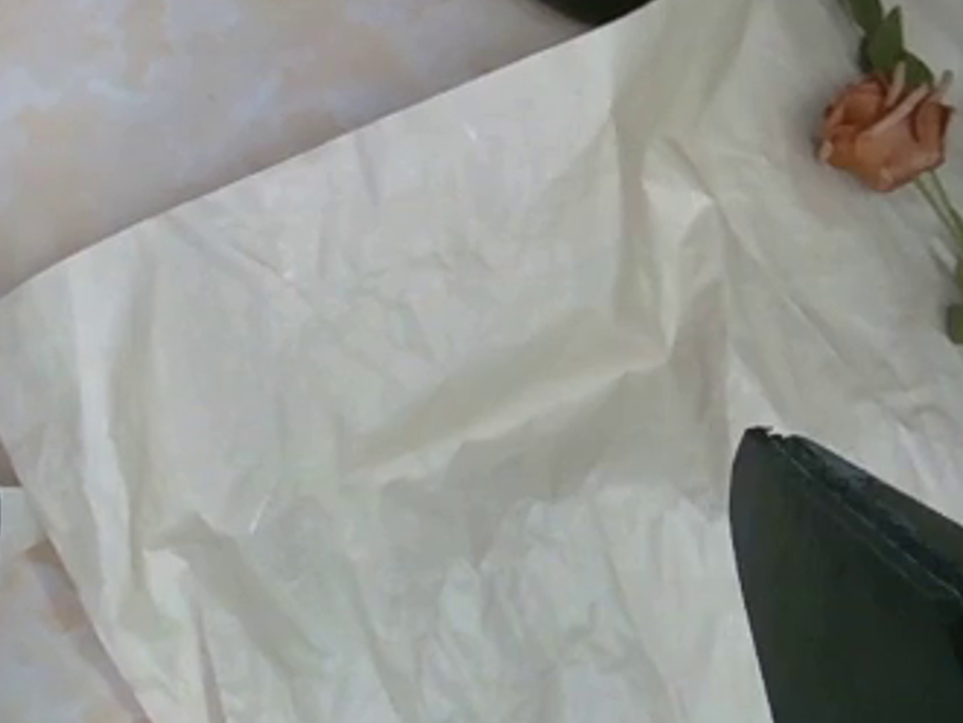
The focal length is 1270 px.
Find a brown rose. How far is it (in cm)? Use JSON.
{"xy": [888, 118], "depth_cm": 42.1}
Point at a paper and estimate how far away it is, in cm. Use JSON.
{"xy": [380, 395], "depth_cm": 37.7}
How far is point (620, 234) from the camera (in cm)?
39.6
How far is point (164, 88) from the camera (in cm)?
40.3
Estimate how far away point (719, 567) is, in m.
0.400
